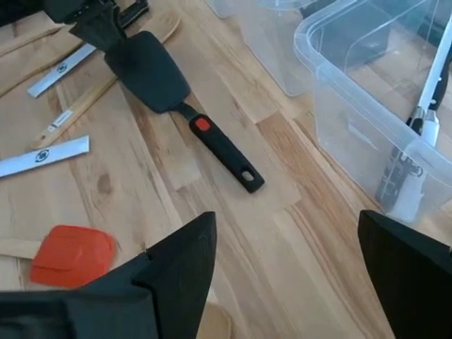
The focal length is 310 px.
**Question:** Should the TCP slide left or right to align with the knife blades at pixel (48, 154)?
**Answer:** left

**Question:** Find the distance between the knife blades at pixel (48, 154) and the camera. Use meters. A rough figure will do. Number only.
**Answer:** 0.40

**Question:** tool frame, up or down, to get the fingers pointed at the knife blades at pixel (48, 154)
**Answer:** down

